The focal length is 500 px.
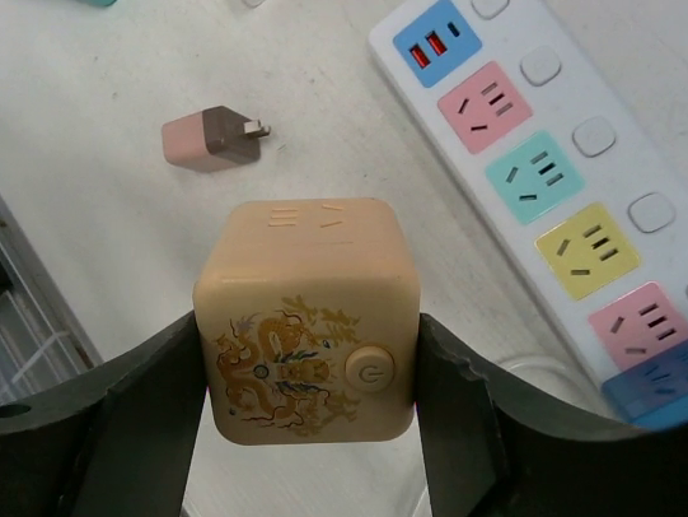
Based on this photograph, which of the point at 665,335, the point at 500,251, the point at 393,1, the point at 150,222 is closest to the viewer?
the point at 665,335

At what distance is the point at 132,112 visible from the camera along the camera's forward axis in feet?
1.162

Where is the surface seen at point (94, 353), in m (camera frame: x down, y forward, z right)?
(0.071, 0.364, -0.186)

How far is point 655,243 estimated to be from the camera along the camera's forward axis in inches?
8.68

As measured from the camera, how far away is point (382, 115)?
0.294 m

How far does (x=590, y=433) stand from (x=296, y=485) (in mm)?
280

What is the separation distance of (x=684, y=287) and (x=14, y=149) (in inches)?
18.14

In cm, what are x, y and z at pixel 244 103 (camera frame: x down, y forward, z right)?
(-10.0, 32.4, -6.5)

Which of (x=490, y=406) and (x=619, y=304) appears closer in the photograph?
(x=490, y=406)

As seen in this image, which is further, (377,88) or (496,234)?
(377,88)

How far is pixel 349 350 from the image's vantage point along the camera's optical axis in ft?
0.414

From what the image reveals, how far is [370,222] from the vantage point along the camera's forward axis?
0.149 metres

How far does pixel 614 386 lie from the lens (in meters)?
0.213

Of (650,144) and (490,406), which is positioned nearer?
(490,406)

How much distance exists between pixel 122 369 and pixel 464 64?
0.219 metres

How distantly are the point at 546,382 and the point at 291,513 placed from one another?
175 millimetres

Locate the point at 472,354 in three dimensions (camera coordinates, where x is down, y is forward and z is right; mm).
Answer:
(21, 110, 28)

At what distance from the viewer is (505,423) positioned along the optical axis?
0.073 m

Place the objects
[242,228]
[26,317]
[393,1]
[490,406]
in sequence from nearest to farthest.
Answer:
1. [490,406]
2. [242,228]
3. [393,1]
4. [26,317]

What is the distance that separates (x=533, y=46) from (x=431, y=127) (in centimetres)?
5.9

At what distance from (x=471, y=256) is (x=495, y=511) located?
210 millimetres

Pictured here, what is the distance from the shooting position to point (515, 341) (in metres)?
0.267

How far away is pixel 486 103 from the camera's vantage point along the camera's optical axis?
0.804 ft
